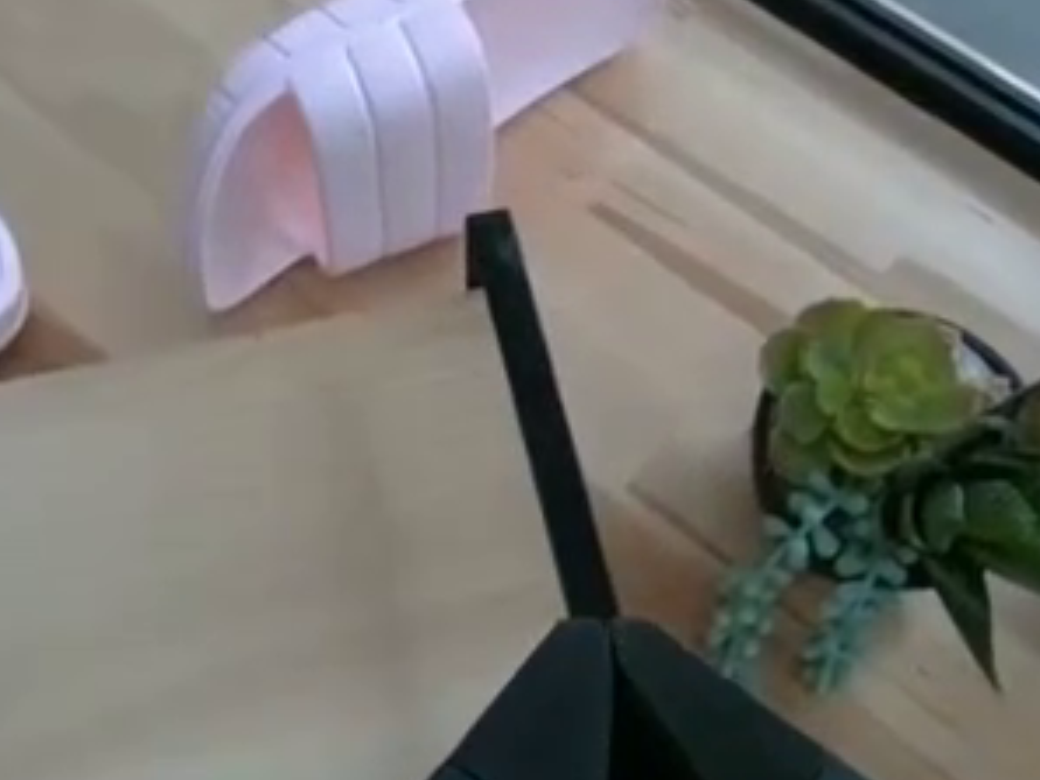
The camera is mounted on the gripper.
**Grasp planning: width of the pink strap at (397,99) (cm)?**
Around 6.8 centimetres across.

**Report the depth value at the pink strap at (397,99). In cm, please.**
About 40.4 centimetres from the camera.

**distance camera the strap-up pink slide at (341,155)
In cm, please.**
Maybe 40.7 centimetres.

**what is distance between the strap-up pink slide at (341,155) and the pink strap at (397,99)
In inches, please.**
Looks like 1.1 inches.

